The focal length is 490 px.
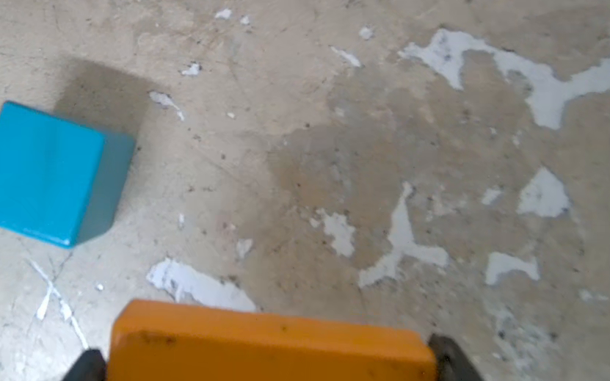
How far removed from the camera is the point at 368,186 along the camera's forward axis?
0.158m

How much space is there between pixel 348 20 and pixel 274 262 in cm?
7.4

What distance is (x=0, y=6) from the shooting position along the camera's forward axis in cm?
14.7

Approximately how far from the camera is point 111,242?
0.505 ft

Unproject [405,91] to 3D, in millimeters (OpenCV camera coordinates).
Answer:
(31, -30, 158)

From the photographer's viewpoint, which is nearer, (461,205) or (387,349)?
(387,349)

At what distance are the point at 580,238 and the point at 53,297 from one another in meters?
0.161

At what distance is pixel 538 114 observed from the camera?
161mm

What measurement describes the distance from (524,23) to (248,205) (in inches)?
4.04

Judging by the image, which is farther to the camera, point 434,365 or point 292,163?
point 292,163

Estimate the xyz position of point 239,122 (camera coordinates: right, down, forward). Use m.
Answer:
(-0.021, -0.021, 0.155)

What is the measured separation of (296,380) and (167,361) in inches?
0.86

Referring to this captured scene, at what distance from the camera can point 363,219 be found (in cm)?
15.9

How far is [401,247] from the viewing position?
16.0 cm

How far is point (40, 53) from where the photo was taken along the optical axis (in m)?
0.149

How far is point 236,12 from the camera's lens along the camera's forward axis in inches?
6.01

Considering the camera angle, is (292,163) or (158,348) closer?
(158,348)

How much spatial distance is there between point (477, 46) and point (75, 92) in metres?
0.129

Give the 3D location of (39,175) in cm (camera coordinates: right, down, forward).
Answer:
(-6.8, -0.4, 12.3)

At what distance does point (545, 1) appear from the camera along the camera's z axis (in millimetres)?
159
